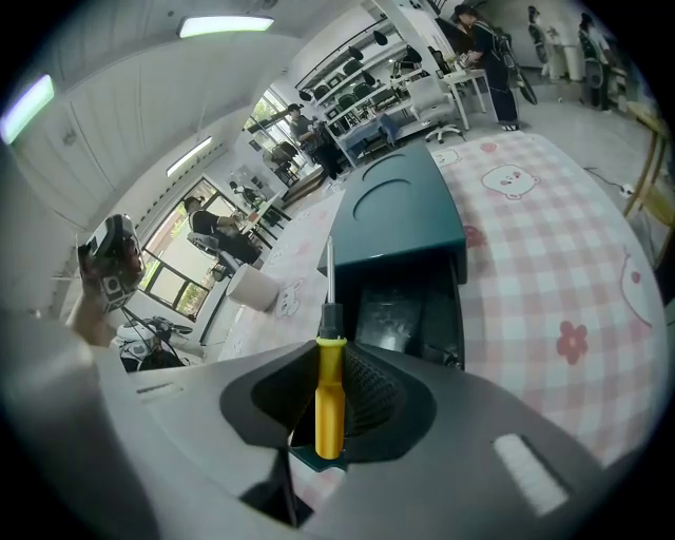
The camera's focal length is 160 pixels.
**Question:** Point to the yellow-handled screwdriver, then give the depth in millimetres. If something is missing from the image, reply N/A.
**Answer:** (328,394), 94 mm

